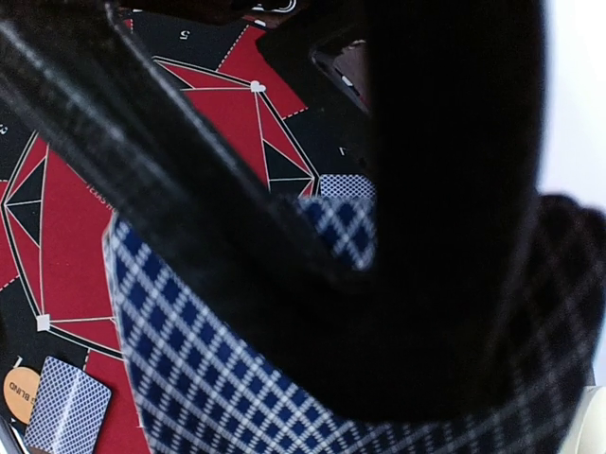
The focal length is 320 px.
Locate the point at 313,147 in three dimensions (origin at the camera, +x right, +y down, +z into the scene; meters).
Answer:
(0.006, -0.073, 0.301)

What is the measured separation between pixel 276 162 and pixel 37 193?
0.219 m

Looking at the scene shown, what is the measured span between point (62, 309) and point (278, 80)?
0.962ft

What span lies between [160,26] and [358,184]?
282 mm

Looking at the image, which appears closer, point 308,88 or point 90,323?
point 308,88

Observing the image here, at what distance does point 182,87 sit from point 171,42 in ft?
0.225

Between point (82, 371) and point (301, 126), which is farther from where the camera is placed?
point (301, 126)

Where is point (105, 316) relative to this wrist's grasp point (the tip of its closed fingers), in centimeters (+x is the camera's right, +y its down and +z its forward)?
(-15.5, 1.5, 11.3)

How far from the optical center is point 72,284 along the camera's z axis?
201 mm

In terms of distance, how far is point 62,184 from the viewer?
0.216 meters

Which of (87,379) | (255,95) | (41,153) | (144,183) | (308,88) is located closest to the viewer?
(144,183)

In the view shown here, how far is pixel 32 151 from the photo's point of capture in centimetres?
21.2

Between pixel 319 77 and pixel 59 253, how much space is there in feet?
0.798

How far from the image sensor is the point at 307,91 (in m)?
0.085

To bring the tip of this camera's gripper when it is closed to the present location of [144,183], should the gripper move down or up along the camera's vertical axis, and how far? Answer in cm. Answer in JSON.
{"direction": "up", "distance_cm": 5.9}

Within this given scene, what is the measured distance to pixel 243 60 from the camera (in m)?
0.306

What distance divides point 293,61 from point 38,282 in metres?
0.253

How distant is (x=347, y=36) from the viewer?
0.249 feet

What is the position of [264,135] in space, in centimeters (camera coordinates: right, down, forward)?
(-3.9, -8.2, 28.8)

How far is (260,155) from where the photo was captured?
282mm

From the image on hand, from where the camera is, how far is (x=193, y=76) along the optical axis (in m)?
0.283

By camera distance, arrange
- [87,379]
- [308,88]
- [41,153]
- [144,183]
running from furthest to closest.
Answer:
1. [41,153]
2. [87,379]
3. [308,88]
4. [144,183]

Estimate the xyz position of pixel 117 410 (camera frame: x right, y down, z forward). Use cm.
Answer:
(-14.3, 14.1, 18.6)

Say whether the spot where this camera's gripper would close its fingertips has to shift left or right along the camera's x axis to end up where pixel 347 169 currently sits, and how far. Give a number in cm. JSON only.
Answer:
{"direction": "right", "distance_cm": 3.7}

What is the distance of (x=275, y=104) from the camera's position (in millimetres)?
302

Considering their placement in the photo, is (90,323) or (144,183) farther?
(90,323)

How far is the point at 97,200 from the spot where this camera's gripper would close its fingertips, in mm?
231
